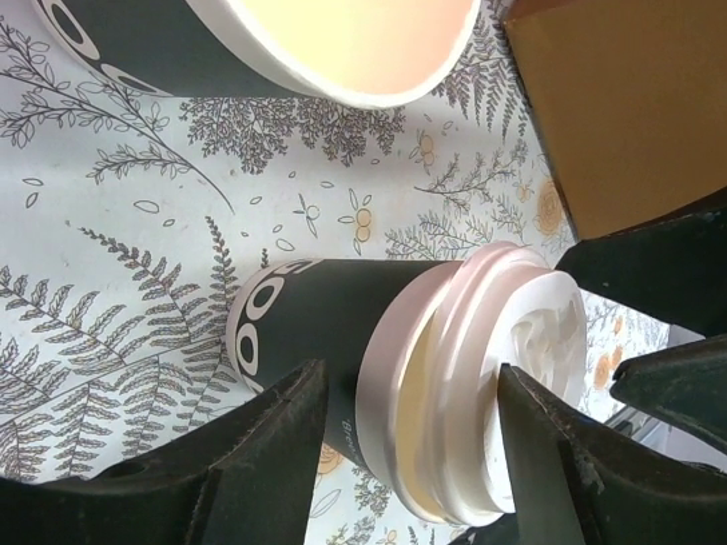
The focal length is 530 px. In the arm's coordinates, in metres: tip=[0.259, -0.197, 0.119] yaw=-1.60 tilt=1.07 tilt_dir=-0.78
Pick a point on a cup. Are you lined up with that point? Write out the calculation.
Cup: at (414, 337)
Going straight down, the gripper lands at: (412, 375)
Gap right in the image ≈ -0.009 m
Gap up in the image ≈ 0.014 m
Image right, in the arm's axes = (cos(yaw), sin(yaw)) = (cos(-1.60), sin(-1.60)) = (-0.029, -1.000)
Image up, in the arm's axes = (-sin(yaw), cos(yaw)) = (1.000, -0.029)
Move = gap right × image right + gap up × image up = -0.009 × (-0.029, -1.000) + 0.014 × (1.000, -0.029) = (0.014, 0.009) m
New position = tip + move = (0.259, -0.197) + (0.014, 0.009) = (0.273, -0.188) m
Distance to move = √(0.014² + 0.009²) = 0.017 m
Lined up (within 0.02 m)? 0.017 < 0.02, so yes
